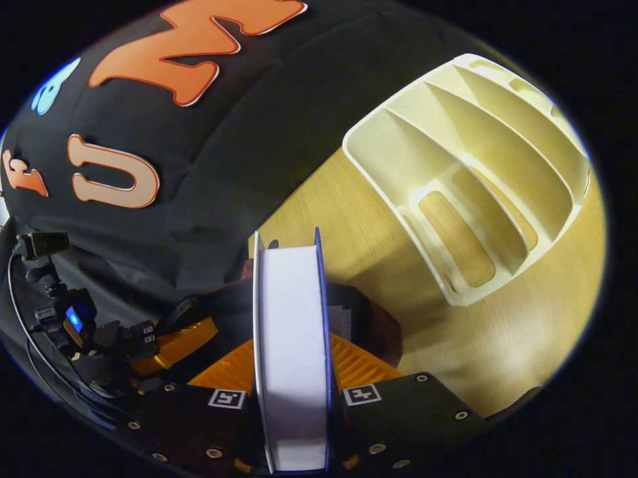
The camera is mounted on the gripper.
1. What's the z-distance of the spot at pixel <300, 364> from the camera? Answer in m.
about 0.088m
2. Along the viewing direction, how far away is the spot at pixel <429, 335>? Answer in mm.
about 253mm
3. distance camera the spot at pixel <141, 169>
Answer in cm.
about 34.6cm
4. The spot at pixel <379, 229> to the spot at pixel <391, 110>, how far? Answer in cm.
about 23.7cm
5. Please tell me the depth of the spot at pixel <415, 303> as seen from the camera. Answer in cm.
about 28.8cm
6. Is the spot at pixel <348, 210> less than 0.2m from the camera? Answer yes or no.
no
